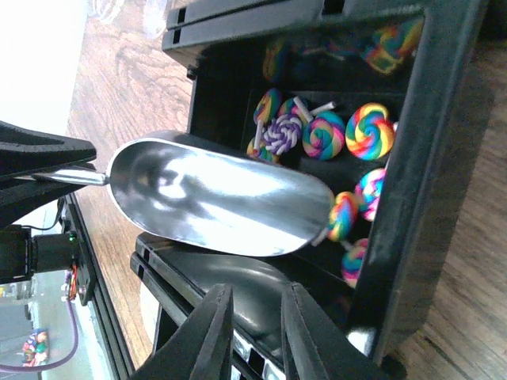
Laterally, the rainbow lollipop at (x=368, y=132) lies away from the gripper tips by 5.3cm right.
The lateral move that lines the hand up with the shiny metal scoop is 3.8cm left.
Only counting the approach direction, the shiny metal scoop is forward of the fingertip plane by 7.8cm.
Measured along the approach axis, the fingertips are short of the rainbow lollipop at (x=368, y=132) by 7.4cm.
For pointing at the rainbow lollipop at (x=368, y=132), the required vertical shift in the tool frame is up.
